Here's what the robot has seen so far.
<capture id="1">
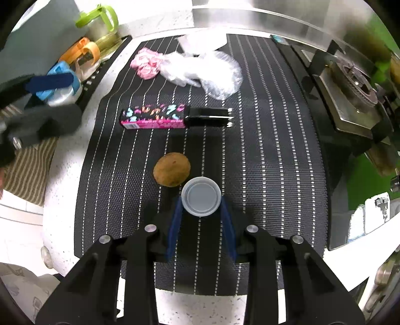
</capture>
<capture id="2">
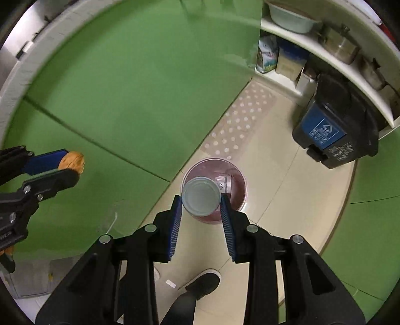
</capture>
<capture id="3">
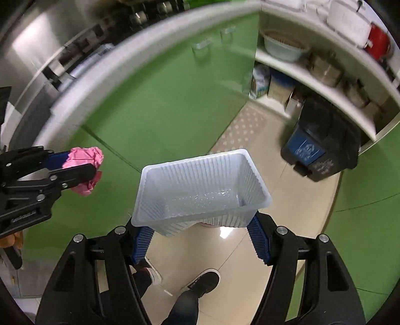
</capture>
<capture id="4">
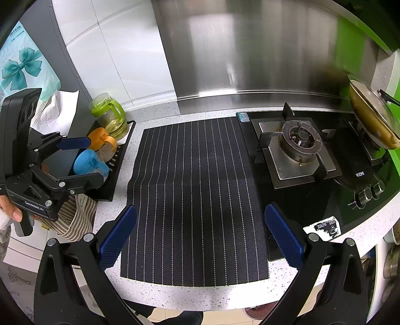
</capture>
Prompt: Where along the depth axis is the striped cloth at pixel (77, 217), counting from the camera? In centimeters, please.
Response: 24.4

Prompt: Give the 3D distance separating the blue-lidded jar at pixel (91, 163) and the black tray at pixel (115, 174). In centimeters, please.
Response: 8.9

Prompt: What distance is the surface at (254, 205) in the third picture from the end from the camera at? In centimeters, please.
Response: 69.7

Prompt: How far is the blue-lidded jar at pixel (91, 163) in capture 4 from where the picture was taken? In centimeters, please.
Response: 30.9

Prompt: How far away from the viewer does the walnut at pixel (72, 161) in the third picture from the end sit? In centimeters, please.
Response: 9.7

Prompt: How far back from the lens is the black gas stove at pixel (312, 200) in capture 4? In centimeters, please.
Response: 26.4

